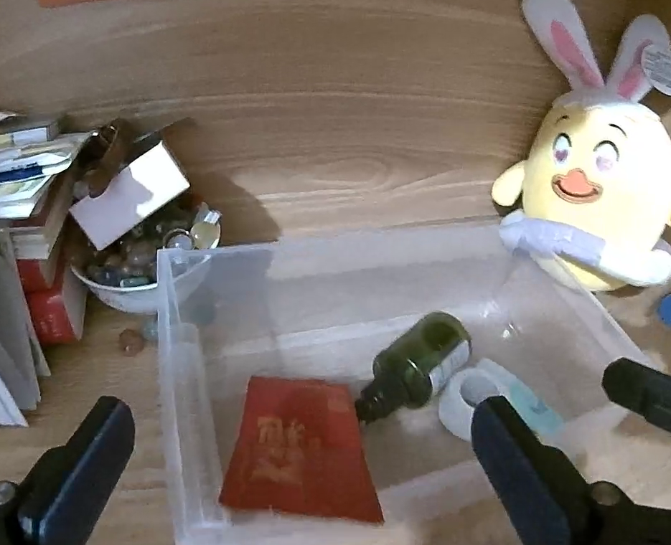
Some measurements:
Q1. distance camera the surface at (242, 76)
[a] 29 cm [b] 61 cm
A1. a

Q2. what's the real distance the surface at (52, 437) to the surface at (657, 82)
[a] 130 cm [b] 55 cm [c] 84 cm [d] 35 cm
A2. b

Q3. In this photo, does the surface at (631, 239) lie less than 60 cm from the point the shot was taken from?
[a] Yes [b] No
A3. a

